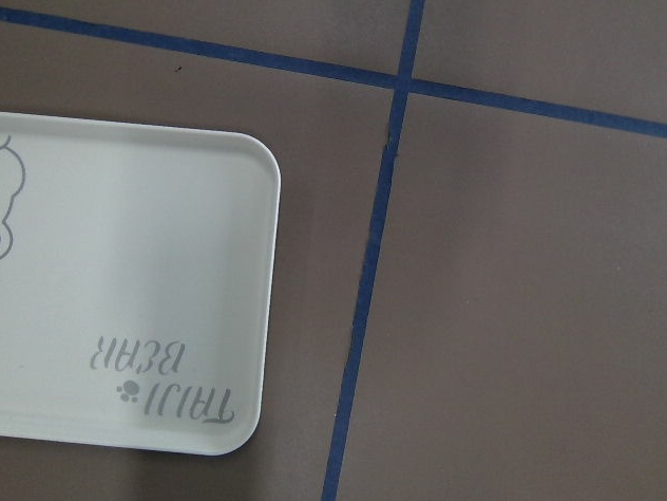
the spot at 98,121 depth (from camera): 13.6 inches.
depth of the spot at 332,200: 13.8 inches.
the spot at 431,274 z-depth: 13.8 inches.
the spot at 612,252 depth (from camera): 13.9 inches.
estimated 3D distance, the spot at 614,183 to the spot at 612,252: 2.0 inches.
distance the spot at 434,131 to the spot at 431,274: 4.0 inches.
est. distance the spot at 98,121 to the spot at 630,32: 15.2 inches.
